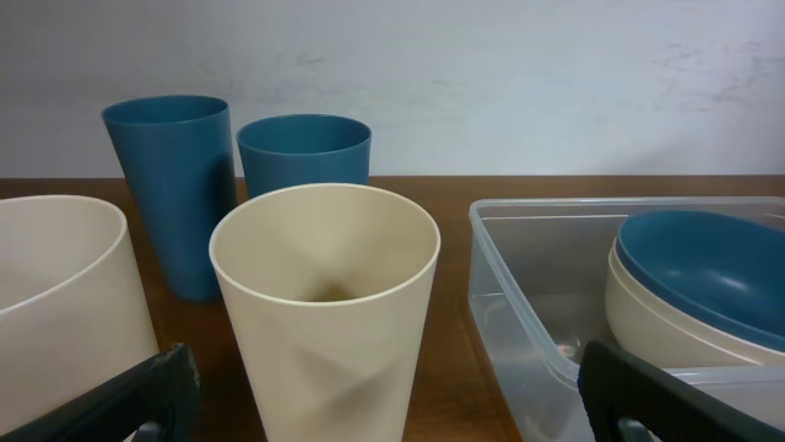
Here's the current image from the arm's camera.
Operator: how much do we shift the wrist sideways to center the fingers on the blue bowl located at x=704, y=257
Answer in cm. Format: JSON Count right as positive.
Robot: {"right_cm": 28.2}
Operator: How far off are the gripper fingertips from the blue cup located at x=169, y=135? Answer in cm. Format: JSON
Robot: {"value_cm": 26.0}
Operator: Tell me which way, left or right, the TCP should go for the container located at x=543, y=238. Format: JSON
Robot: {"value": "right"}
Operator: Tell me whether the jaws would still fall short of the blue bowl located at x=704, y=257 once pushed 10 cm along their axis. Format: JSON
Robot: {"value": true}
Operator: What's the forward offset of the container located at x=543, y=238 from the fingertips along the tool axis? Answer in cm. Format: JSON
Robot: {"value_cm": 24.2}
